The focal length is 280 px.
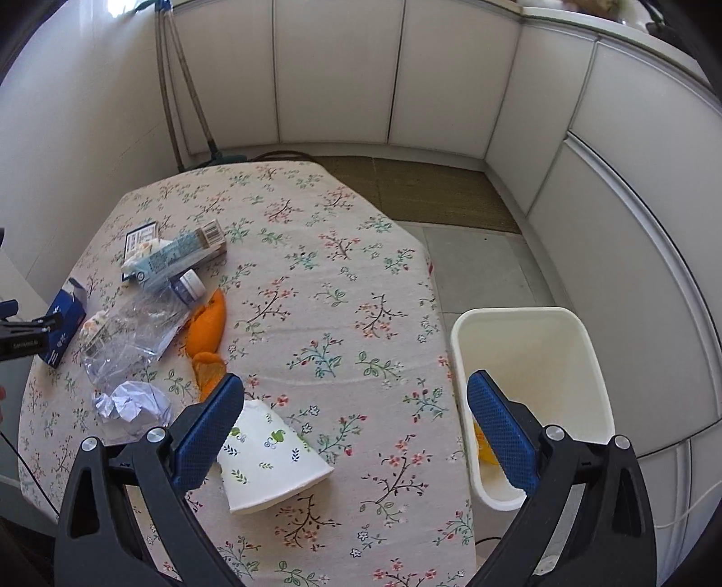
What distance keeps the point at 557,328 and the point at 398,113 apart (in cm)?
87.4

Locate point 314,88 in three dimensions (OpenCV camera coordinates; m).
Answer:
(-0.140, -0.711, 0.740)

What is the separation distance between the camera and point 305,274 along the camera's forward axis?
32.3cm

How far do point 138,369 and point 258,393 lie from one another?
0.511ft

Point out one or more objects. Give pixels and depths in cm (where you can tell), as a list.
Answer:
- tipped paper cup (268, 460): 16.6 cm
- white bin (533, 388): 39.6 cm
- table (325, 289): 31.4 cm
- brown mat (432, 190): 91.3 cm
- yellow wrapper (485, 444)
- mop (194, 99): 55.5 cm

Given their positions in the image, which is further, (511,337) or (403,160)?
(403,160)

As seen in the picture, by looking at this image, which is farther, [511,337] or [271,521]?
[511,337]

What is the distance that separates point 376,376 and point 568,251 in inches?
24.92

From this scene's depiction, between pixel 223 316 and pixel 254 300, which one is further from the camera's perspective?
pixel 254 300

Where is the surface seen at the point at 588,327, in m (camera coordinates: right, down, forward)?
(0.546, 0.067, 0.483)

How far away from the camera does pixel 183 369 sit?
0.808 ft

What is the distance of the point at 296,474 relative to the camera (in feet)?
0.54

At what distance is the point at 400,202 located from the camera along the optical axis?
0.85 meters

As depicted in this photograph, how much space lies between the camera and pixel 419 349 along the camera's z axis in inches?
10.79

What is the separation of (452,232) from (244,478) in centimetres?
80.4

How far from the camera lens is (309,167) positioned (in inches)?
18.14

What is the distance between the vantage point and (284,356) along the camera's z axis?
264mm

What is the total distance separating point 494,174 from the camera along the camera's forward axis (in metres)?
0.95
